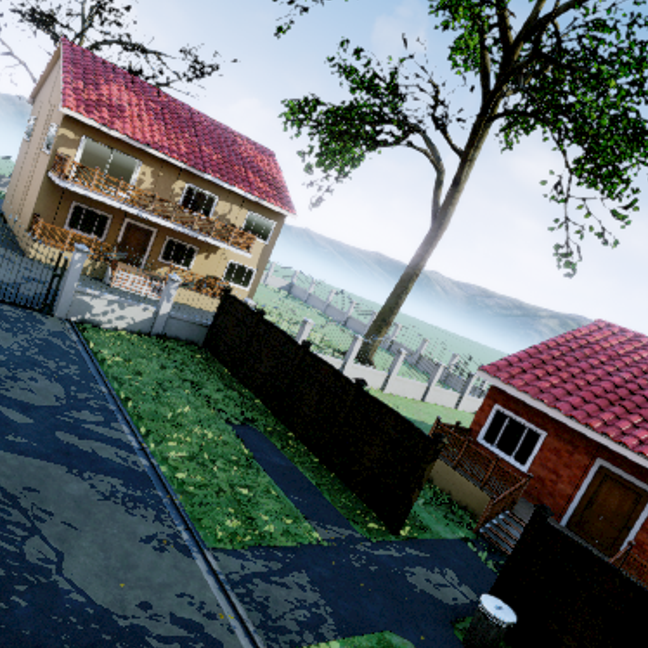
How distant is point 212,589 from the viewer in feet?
27.7

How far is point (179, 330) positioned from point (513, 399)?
1217 cm

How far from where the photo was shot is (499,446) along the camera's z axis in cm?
1827

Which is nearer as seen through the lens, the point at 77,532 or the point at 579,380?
the point at 77,532

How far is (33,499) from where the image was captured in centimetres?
859

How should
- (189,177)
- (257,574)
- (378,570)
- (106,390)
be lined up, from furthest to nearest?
(189,177) → (106,390) → (378,570) → (257,574)

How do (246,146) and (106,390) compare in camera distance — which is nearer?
(106,390)

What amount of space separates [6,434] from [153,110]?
78.1 ft

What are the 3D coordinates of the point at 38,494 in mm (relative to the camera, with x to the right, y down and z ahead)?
(-4707, 2813, 8769)

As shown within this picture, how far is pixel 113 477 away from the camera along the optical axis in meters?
10.2

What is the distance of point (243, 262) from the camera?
108 ft

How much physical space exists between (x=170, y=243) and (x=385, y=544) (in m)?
22.4

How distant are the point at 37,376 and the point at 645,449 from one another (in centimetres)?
1544

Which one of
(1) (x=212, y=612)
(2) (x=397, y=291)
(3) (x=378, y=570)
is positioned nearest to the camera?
(1) (x=212, y=612)

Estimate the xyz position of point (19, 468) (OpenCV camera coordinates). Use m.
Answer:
(-5.27, 2.51, 9.22)

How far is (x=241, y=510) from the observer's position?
11.0 meters

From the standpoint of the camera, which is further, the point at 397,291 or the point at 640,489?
the point at 397,291

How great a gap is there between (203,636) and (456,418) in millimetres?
23900

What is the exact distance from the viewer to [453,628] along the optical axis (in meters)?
10.1

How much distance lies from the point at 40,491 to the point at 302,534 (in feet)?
16.4

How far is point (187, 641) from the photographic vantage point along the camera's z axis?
7.18 metres

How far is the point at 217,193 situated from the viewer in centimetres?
3054

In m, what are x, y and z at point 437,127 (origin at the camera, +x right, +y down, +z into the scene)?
(5.90, -10.31, 30.18)
